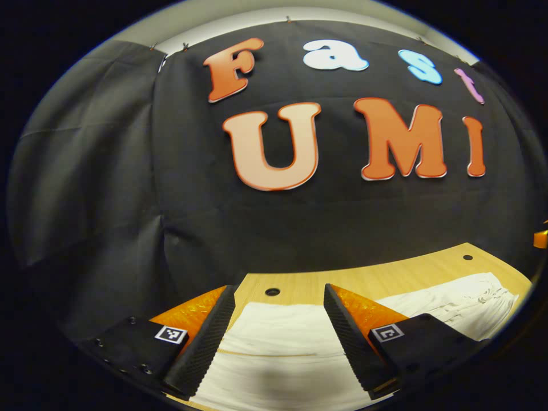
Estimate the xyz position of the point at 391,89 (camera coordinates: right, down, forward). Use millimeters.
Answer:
(470, -537, 472)

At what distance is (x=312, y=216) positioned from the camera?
0.648 metres

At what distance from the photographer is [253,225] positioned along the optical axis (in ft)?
2.301

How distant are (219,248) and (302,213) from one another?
1.224ft

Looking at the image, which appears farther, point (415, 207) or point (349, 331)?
point (415, 207)

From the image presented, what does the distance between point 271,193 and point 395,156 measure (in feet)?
1.606

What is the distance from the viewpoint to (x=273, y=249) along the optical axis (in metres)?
0.715

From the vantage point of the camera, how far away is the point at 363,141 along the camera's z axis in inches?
21.85

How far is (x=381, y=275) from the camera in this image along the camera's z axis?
0.589 meters

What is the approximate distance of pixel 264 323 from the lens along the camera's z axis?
1.404ft

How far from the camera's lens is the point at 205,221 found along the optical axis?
2.246 feet

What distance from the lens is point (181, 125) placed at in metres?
0.646

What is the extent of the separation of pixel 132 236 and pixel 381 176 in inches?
36.04

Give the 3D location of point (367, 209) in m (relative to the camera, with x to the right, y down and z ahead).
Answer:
(0.341, 0.014, 0.602)

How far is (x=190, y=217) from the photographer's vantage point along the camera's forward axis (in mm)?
661

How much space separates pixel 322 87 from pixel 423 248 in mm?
870

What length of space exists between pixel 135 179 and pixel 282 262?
0.702m

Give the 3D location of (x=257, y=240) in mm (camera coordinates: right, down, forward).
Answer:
(-68, 159, 716)

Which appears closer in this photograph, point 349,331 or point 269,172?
point 349,331

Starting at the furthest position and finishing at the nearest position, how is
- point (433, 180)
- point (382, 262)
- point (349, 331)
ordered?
point (382, 262)
point (433, 180)
point (349, 331)

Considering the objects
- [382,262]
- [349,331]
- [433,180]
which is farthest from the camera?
[382,262]

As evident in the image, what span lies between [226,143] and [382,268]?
0.873 meters

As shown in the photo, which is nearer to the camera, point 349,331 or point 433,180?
point 349,331
